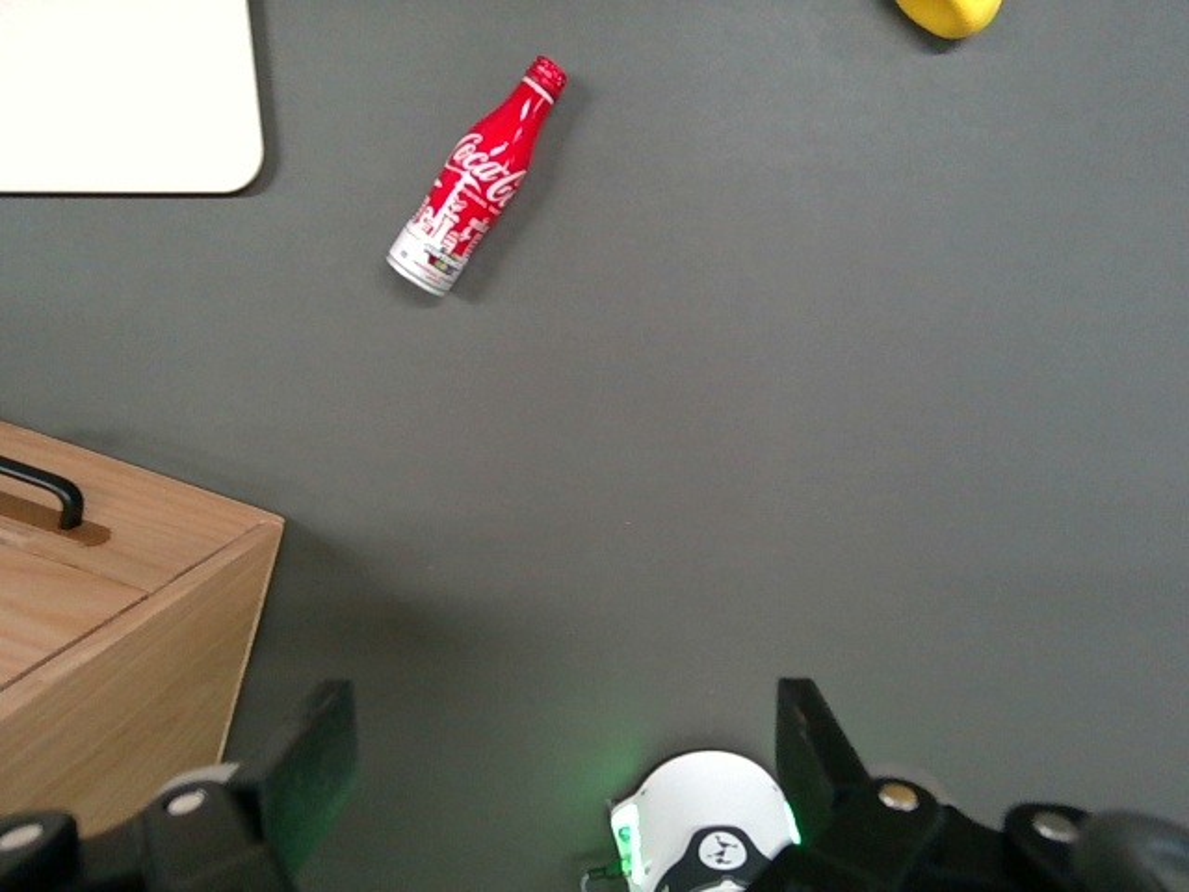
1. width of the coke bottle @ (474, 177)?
5.3 centimetres
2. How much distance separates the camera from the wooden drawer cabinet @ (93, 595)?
43.9 centimetres
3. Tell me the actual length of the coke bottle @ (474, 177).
18.9 centimetres
